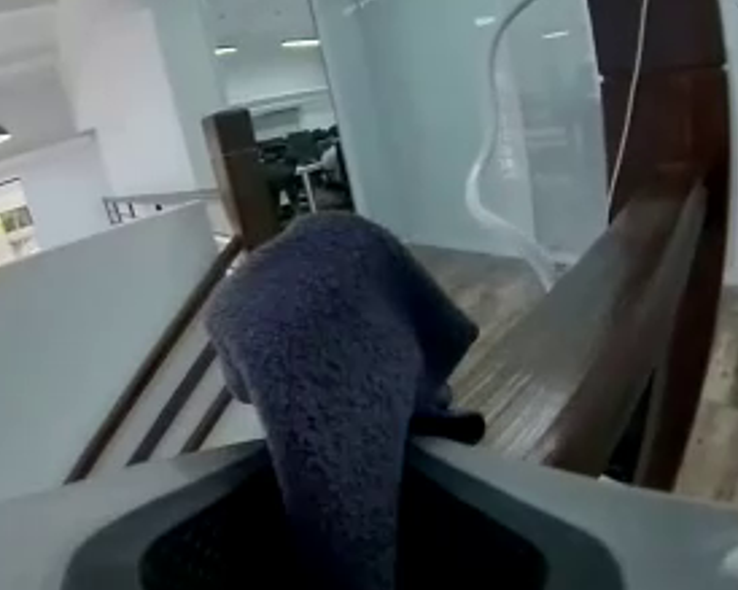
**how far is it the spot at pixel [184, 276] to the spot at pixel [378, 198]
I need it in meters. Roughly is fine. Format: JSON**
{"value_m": 2.2}

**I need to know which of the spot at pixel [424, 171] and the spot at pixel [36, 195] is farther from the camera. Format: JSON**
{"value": "spot at pixel [36, 195]"}

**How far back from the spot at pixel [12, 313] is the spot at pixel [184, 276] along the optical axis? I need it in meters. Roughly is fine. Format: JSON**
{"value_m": 0.4}

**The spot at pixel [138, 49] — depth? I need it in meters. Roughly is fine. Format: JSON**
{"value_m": 2.2}

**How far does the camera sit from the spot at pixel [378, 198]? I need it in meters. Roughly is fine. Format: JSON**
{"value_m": 3.4}

